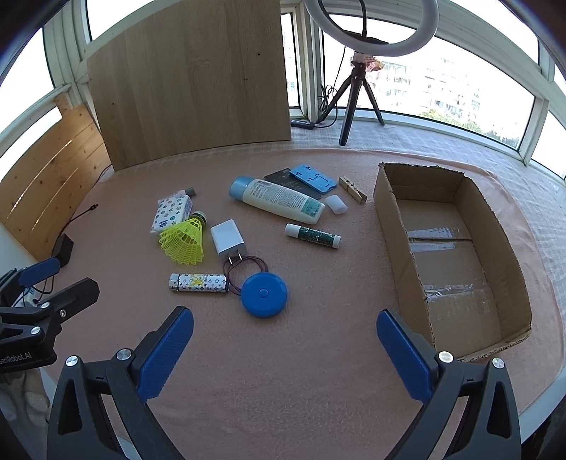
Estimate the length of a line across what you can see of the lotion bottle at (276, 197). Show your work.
Physical size: about 4.3 cm
Edges: (271, 213), (281, 185)
Size in the image = sqrt((281 - 271)^2 + (213 - 185)^2) = 30 px
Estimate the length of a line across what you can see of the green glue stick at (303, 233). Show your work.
Physical size: about 7.1 cm
Edges: (284, 228), (339, 243)
Size in the image = sqrt((339 - 284)^2 + (243 - 228)^2) = 57 px
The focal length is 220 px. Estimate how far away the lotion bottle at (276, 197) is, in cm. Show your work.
Depth = focal length * physical size / size in the image = 220 * 4.3 / 30 = 31.5 cm
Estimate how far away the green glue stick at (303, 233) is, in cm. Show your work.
Depth = focal length * physical size / size in the image = 220 * 7.1 / 57 = 27.4 cm
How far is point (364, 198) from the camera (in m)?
0.305
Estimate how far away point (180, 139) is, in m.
0.448
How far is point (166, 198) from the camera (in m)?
0.326
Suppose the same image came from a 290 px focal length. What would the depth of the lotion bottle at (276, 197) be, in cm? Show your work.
Depth = focal length * physical size / size in the image = 290 * 4.3 / 30 = 41.6 cm
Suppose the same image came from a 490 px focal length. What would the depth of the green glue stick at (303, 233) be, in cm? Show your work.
Depth = focal length * physical size / size in the image = 490 * 7.1 / 57 = 61.0 cm
